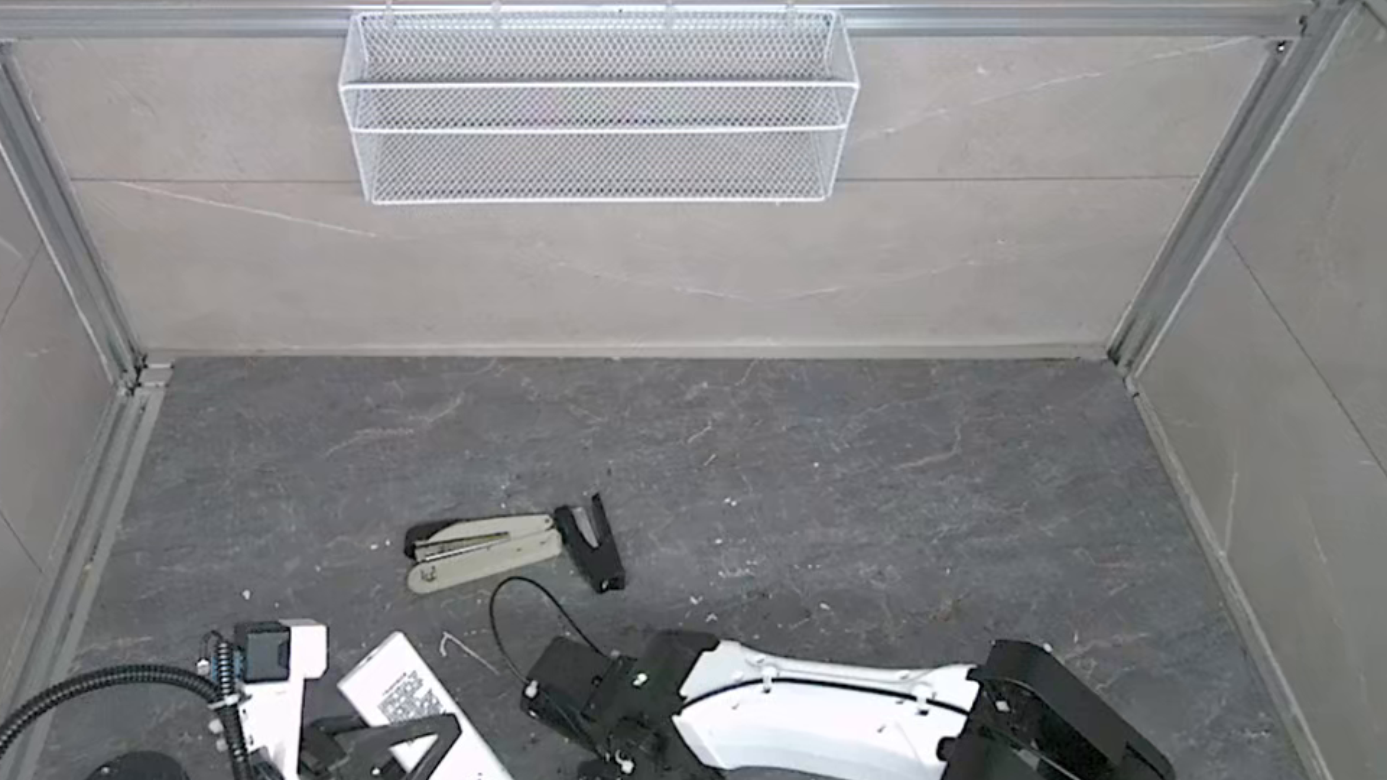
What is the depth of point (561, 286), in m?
1.187
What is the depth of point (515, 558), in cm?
104.0
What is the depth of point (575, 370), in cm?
121.9
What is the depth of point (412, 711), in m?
0.645
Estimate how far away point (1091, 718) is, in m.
0.522
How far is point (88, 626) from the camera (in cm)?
101.1
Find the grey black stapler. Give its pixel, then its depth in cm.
(447, 551), 103.6 cm
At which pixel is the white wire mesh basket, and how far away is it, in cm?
(431, 120), 89.8 cm
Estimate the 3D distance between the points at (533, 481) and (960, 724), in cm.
65.6
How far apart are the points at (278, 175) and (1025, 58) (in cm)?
73.4
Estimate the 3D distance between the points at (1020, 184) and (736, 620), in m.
0.540
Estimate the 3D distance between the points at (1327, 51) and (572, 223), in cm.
71.1
